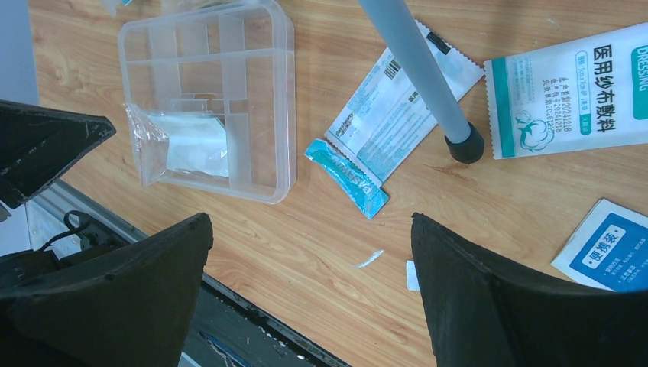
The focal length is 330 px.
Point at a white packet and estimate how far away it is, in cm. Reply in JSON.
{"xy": [568, 88], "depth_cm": 17.6}
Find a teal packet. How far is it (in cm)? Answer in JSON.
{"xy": [365, 194], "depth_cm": 25.0}
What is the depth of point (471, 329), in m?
0.087
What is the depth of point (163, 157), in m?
0.350
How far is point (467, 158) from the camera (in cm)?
19.7
